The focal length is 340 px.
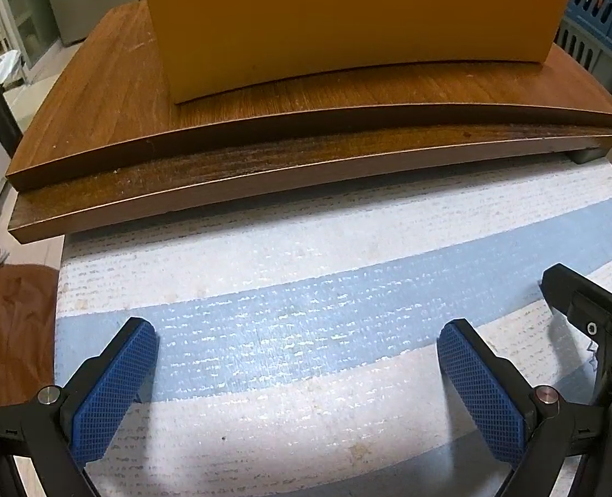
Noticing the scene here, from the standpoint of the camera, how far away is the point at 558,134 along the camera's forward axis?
0.142 metres

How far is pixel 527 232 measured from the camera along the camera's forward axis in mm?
140

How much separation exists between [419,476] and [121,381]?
98 mm

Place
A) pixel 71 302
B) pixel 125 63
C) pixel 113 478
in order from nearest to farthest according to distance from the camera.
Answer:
pixel 113 478, pixel 71 302, pixel 125 63

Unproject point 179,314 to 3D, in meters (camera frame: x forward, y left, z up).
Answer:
(0.116, 0.046, -0.025)

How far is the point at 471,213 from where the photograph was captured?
0.474 ft

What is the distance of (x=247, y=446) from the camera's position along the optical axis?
94mm

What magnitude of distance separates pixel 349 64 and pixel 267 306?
10.8cm

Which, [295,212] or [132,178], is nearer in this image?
[132,178]

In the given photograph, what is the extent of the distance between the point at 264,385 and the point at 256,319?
2.4 cm

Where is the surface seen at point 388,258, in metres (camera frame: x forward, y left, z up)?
(0.131, -0.033, -0.004)

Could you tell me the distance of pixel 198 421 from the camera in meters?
0.097

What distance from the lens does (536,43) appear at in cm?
14.5

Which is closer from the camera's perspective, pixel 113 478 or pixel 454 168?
pixel 113 478

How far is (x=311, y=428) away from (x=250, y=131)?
0.353 feet

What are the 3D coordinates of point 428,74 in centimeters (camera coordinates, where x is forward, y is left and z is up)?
(13.8, -6.0, 8.2)

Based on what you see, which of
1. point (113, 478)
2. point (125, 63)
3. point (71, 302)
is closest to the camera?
point (113, 478)

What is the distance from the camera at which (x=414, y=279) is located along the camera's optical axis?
12.7 centimetres

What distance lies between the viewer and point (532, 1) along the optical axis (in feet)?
0.377

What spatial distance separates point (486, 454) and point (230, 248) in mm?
127

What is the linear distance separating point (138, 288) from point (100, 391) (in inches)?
2.25

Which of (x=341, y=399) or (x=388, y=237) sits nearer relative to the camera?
(x=341, y=399)

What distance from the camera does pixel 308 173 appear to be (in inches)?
4.90
